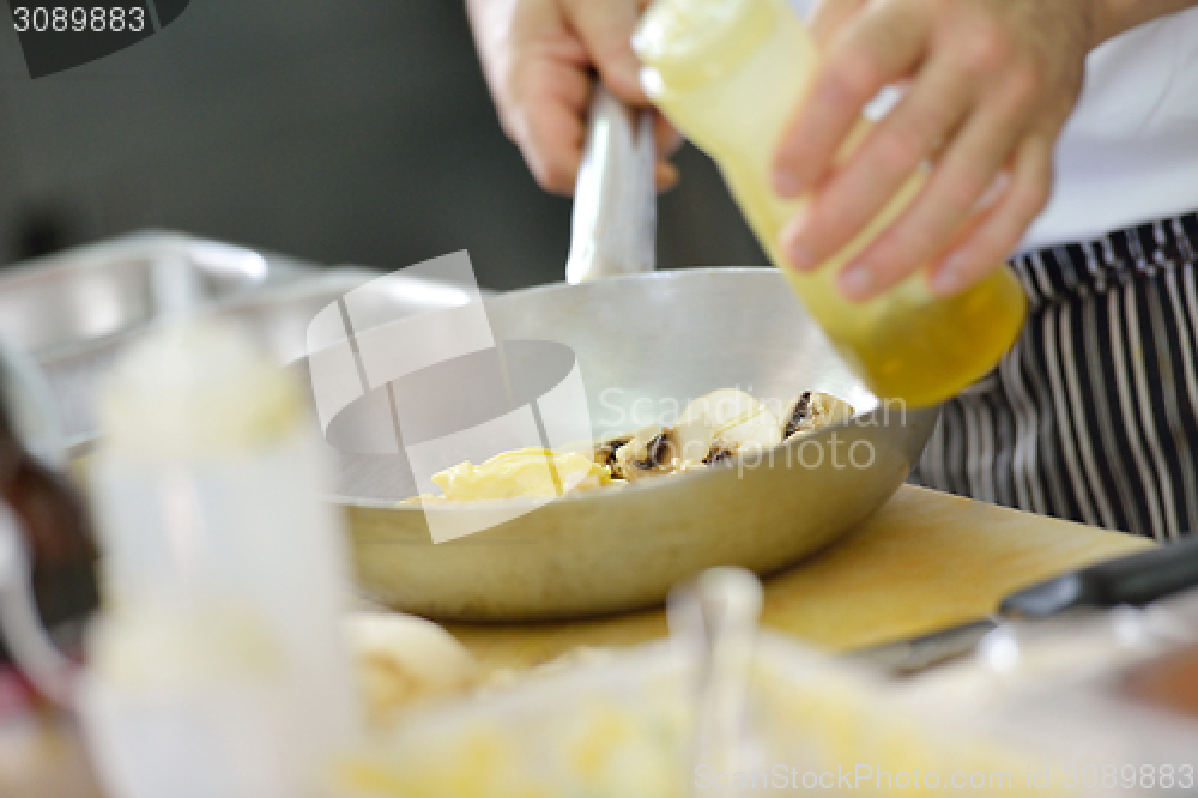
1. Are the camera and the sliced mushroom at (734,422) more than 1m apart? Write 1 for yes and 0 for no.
0
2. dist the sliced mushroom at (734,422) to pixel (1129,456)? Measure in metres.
0.268m.
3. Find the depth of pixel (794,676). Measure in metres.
0.502m.
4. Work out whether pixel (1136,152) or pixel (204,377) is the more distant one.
Pixel (1136,152).
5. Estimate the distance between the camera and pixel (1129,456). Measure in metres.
0.963m.
